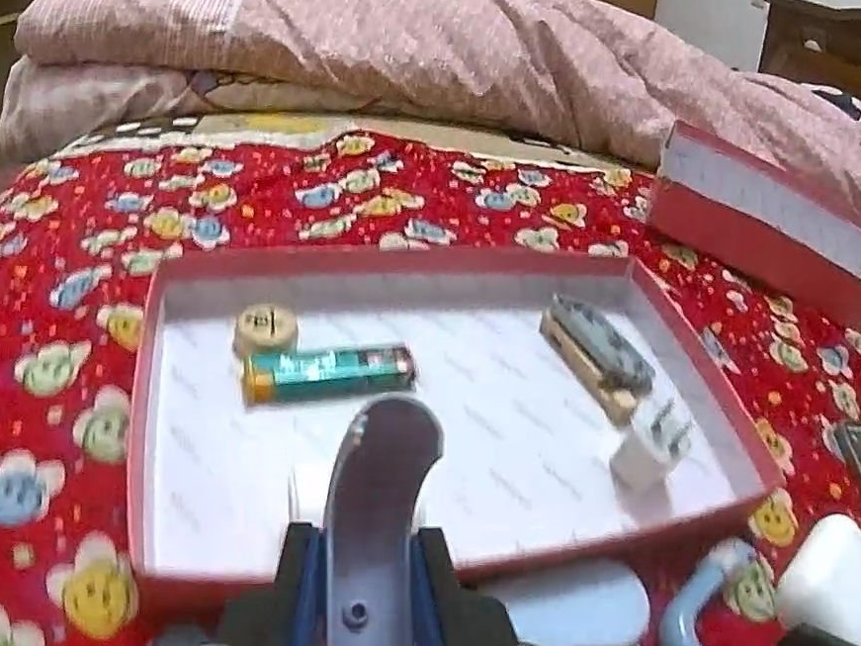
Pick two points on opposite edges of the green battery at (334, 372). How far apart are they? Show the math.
Actual size ~ 7.9 cm
Endpoints: (242, 380), (414, 366)
Apparent size = sqrt((414 - 242)**2 + (380 - 366)**2) = 173 px
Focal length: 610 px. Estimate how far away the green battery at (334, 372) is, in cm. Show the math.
Distance from the camera = focal length * actual size / apparent size = 610 * 7.9 / 173 = 27.9 cm
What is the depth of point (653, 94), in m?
0.715
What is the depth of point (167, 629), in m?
0.195
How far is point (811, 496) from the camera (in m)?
0.264
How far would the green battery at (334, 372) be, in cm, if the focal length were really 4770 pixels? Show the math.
Distance from the camera = focal length * actual size / apparent size = 4770 * 7.9 / 173 = 217.8 cm
